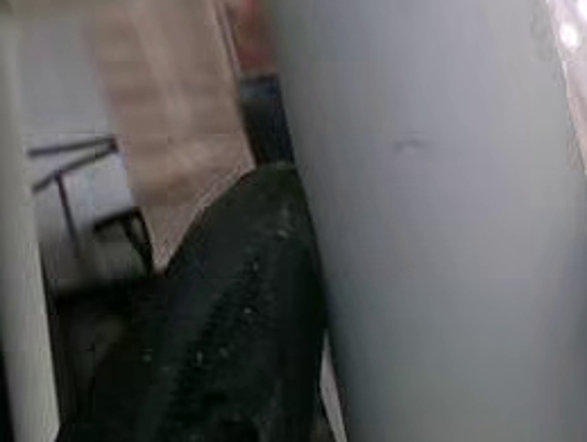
Find the distance between pixel (538, 381) and the camera. (in centimeters) No need to be exact. Return JSON.
Answer: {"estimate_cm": 8}
Find the distance between pixel (554, 182) and the camera. (in centimeters) No need to be exact. Return JSON.
Answer: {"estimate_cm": 8}
Find the distance between pixel (436, 395) and the camera. (in centimeters) No need to be exact. Return JSON.
Answer: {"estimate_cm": 8}
Find the distance between pixel (424, 352) and the camera. (in centimeters) No need to be exact. Return JSON.
Answer: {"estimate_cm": 8}
Find the distance between pixel (449, 338) and the camera. (in centimeters) No need to be exact. Return JSON.
Answer: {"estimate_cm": 8}
Find the distance between pixel (288, 248) and the camera. (in centimeters) No need to be exact. Return JSON.
Answer: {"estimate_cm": 8}
does pixel (200, 323) sit further than 11 centimeters away from the lens
Return JSON.
Answer: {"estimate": false}
how far is pixel (538, 381) from pixel (424, 352) in real life
(in centimeters) No need to be exact. Return JSON.
Answer: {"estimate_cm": 1}
